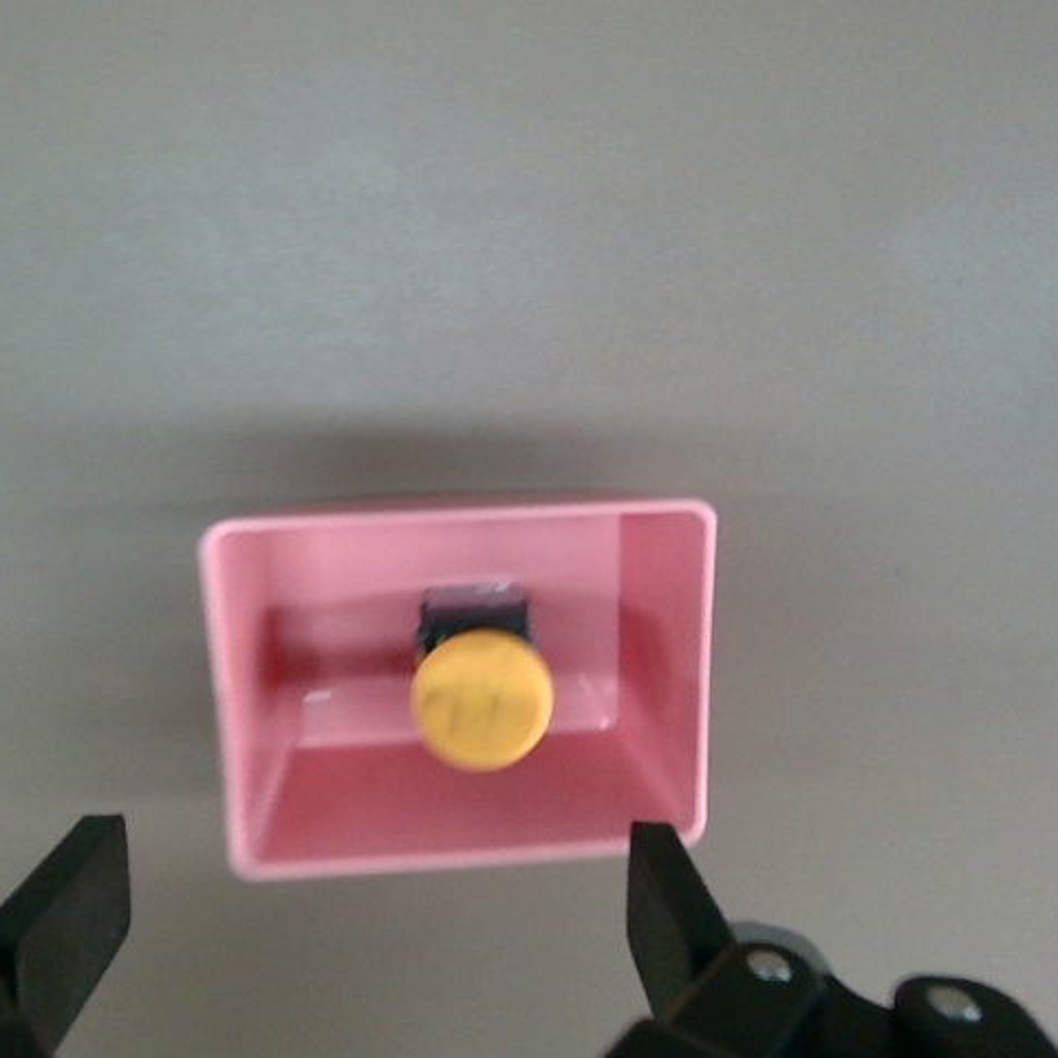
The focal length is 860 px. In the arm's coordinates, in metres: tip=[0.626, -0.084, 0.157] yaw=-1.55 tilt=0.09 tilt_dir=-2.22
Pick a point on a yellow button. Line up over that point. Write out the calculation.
Yellow button: pixel (483, 688)
Where the gripper would land: (378, 625)
Error right in the image ≈ 0.028 m
Error up in the image ≈ 0.004 m
Image right, in the arm's axes = (cos(yaw), sin(yaw)) = (cos(-1.55), sin(-1.55)) = (0.021, -1.000)
Image up, in the arm's axes = (-sin(yaw), cos(yaw)) = (1.000, 0.021)
Move = error right × image right + error up × image up = 0.028 × (0.021, -1.000) + 0.004 × (1.000, 0.021) = (0.005, -0.028) m
Target = tip + move = (0.626, -0.084) + (0.005, -0.028) = (0.631, -0.112) m
Length of the move = √(0.005² + (-0.028)²) = 0.028 m
Lined up already (within 0.02 m)? 0.028 ≥ 0.02, so no
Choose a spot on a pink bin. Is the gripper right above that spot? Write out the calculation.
Pink bin: pixel (336, 787)
Where the gripper would land: (378, 625)
Error right in the image ≈ -0.016 m
Error up in the image ≈ -0.051 m
Image right, in the arm's axes = (cos(yaw), sin(yaw)) = (cos(-1.55), sin(-1.55)) = (0.021, -1.000)
Image up, in the arm's axes = (-sin(yaw), cos(yaw)) = (1.000, 0.021)
Move = error right × image right + error up × image up = -0.016 × (0.021, -1.000) + (-0.051) × (1.000, 0.021) = (-0.051, 0.015) m
Target = tip + move = (0.626, -0.084) + (-0.051, 0.015) = (0.575, -0.069) m
Length of the move = √((-0.051)² + 0.015²) = 0.053 m
Lined up (within 0.02 m)? 0.053 ≥ 0.02, so no
